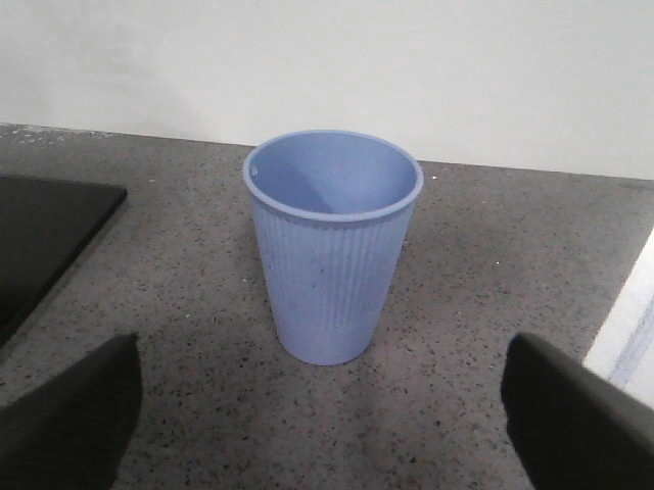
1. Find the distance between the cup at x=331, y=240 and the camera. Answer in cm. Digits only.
20.5
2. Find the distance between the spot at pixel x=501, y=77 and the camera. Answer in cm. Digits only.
41.3
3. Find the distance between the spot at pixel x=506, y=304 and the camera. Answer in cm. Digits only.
31.9
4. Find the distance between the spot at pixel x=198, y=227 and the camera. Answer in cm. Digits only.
37.2
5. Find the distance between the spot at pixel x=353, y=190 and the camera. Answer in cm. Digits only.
27.2
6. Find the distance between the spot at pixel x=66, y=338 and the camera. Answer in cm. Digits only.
28.1
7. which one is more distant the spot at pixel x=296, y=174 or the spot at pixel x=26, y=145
spot at pixel x=26, y=145
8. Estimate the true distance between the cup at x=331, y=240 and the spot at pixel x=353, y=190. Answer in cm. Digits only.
7.3
